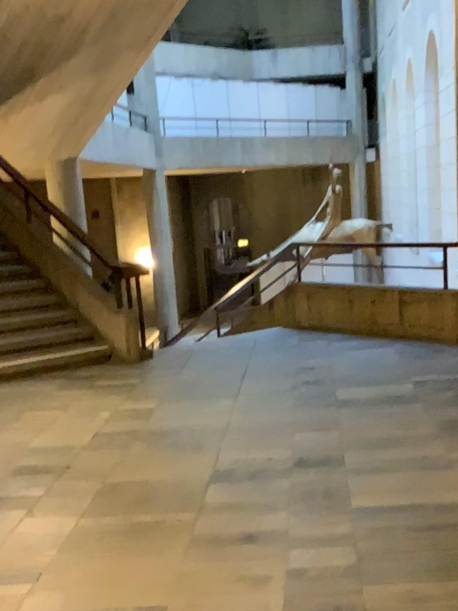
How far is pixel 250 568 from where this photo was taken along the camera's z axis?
3614mm

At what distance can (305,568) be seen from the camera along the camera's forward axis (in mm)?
3570

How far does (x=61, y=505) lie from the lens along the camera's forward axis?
4.51 metres

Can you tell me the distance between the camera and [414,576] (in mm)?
3403
